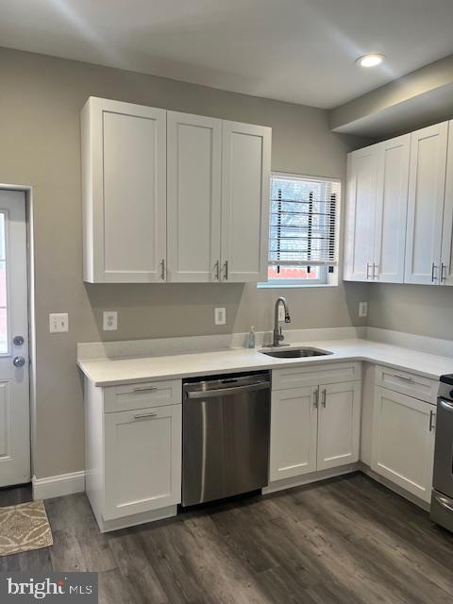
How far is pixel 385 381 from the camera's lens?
10.2ft

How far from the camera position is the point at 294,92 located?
3.33 metres

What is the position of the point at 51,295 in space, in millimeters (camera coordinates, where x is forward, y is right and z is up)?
(2885, -1095, 38)

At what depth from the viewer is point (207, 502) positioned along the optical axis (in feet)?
9.37

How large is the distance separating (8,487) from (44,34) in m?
2.78

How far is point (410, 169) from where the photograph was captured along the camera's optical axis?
3.21m

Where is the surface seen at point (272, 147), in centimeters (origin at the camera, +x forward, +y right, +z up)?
(353, 35, 118)

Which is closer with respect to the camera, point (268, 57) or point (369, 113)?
point (268, 57)

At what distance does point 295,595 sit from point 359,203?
276 cm

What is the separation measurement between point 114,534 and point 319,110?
3.33m

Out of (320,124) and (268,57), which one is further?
(320,124)

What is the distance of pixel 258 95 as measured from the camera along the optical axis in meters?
3.40

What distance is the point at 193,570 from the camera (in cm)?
228

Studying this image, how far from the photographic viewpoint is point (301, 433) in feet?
10.1

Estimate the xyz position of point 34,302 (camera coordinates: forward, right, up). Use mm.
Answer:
(2848, -1186, -3)

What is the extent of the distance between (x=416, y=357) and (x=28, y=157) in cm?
287

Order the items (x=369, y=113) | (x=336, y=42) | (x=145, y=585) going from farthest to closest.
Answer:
(x=369, y=113) → (x=336, y=42) → (x=145, y=585)

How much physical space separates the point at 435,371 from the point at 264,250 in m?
1.33

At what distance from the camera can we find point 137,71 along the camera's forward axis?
9.82 ft

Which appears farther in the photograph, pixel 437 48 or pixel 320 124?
pixel 320 124

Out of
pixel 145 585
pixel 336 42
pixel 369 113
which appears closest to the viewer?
pixel 145 585

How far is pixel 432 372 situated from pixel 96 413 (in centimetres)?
200

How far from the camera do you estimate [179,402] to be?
8.72 feet
